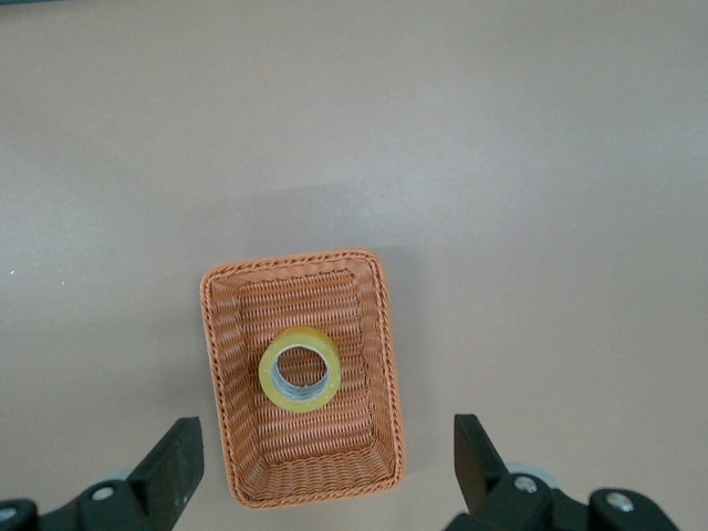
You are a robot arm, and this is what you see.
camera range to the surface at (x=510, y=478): 0.108 metres
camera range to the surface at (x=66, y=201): 0.599 metres
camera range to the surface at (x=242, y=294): 0.618 metres
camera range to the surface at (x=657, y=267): 0.635 metres
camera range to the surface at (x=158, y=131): 0.596 metres
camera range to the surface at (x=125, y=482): 0.112 metres
